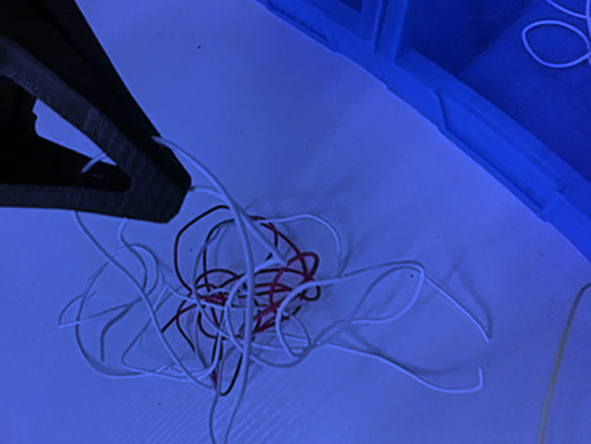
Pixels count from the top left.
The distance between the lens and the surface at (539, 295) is 22.3 centimeters.
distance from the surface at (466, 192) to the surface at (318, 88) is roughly 11.6 centimeters
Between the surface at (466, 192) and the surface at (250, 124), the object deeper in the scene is the surface at (250, 124).
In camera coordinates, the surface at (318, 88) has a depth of 30.7 centimeters.
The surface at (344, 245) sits 26.5 centimeters from the camera.
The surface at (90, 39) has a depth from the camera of 12.9 centimeters.
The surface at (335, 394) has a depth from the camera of 23.8 centimeters.
